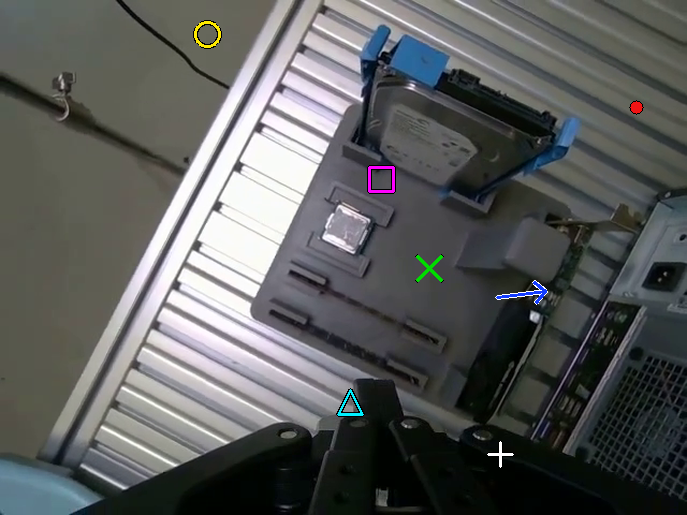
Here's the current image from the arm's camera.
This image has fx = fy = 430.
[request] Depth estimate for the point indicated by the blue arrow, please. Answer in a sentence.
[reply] It's roughly 299 millimetres from the lens.
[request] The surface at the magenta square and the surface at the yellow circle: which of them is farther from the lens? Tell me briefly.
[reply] The surface at the yellow circle.
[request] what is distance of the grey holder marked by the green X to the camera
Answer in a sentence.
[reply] The depth is 365 millimetres.
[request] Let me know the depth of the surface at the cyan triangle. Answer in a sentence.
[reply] The depth is 372 millimetres.
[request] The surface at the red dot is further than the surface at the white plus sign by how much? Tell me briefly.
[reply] By about 274 millimetres.
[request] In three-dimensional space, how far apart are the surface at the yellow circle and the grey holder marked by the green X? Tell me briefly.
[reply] Just about 1087 millimetres.
